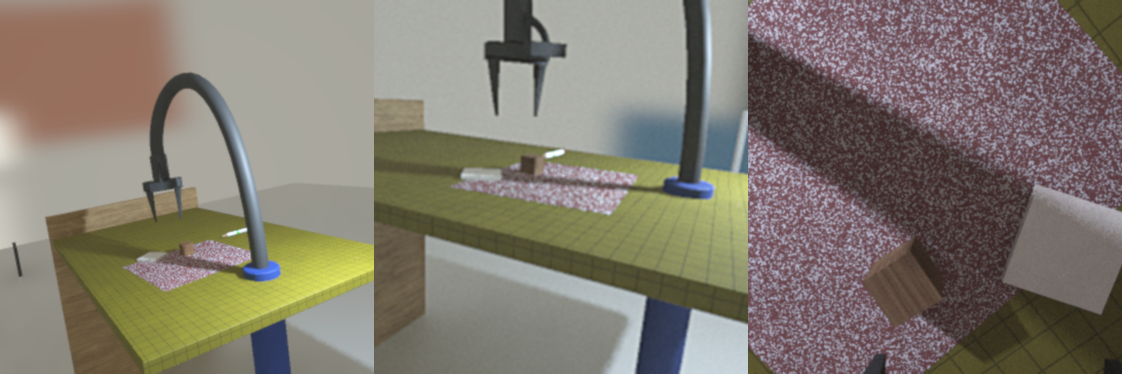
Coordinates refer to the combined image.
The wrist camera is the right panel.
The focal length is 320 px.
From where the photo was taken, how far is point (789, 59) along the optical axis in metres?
0.209

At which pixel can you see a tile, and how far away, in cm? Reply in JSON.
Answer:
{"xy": [1070, 249], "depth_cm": 21.1}

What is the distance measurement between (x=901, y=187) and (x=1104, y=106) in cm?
14.2

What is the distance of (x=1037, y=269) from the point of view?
8.38 inches

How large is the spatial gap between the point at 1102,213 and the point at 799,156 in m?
0.205

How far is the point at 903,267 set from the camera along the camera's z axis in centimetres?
18.7

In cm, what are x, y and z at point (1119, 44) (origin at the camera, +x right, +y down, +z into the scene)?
(11.6, -9.0, 20.3)

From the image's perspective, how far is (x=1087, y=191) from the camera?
0.699 ft

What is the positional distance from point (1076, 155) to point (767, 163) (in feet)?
0.688

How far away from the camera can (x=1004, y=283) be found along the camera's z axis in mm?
222

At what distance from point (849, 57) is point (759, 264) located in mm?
159

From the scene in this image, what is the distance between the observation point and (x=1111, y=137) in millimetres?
209

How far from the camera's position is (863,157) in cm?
21.5

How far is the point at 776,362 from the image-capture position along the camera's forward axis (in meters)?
0.234

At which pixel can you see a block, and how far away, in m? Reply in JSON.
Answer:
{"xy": [905, 283], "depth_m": 0.188}

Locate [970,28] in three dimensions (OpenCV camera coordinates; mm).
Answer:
(23, -101, 204)
